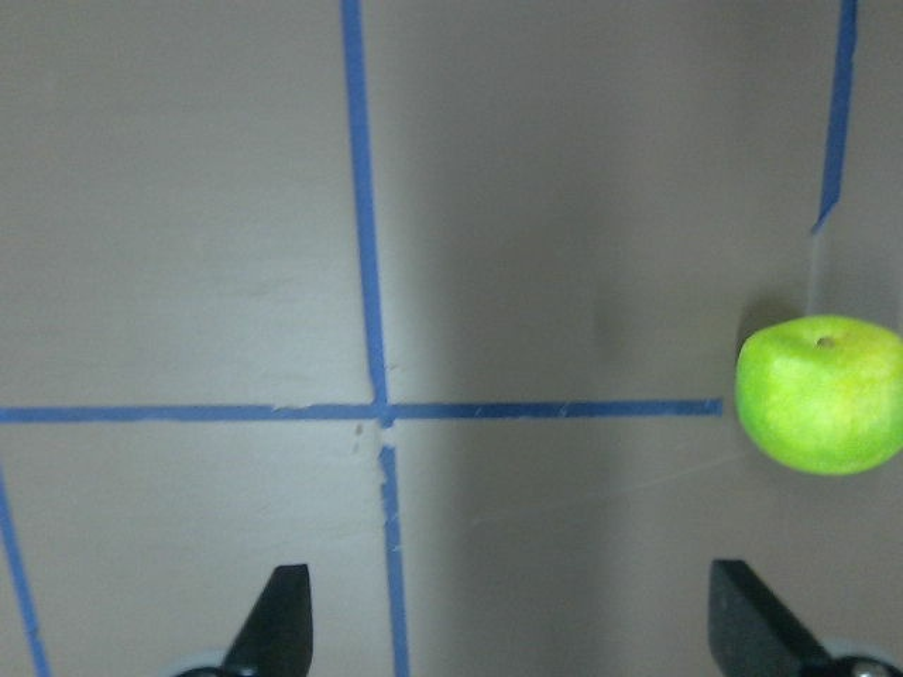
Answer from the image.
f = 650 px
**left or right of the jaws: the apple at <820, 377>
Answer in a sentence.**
For alignment with the apple at <820, 377>, the direction of travel is right.

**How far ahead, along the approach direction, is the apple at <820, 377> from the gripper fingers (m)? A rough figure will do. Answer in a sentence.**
The apple at <820, 377> lies ahead of the gripper tips, along the gripper axis, by 0.15 m.

